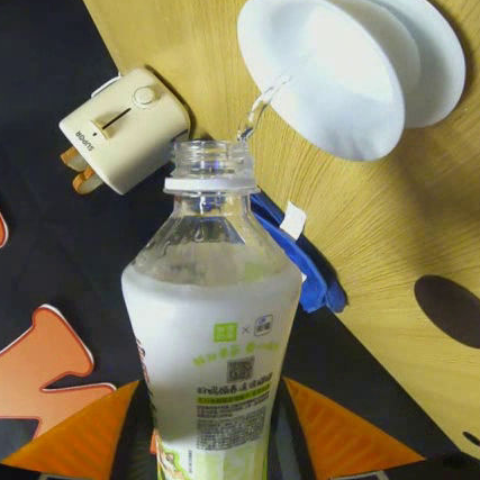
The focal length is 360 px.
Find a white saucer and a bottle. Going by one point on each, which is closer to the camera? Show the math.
White saucer: pixel (431, 97), depth ≈ 12.1 cm
Bottle: pixel (211, 280), depth ≈ 9.1 cm
Depths: 9.1 < 12.1
Answer: bottle
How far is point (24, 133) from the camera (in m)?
0.572
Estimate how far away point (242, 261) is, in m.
0.096
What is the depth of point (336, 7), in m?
0.086
